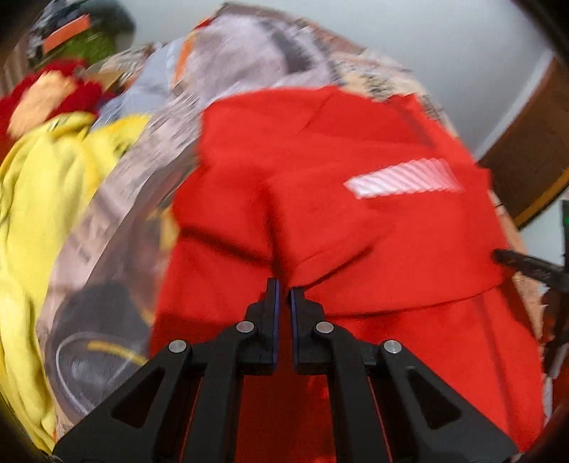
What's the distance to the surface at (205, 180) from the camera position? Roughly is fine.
0.15 m

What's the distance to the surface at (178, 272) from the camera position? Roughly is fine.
0.13 m

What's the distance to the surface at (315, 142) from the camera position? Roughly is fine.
0.23 m

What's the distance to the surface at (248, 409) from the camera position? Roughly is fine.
0.09 m

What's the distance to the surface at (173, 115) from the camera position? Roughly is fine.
0.25 m

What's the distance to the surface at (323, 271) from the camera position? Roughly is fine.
0.13 m

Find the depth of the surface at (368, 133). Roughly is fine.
0.23 m

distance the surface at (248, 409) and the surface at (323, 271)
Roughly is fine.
0.09 m

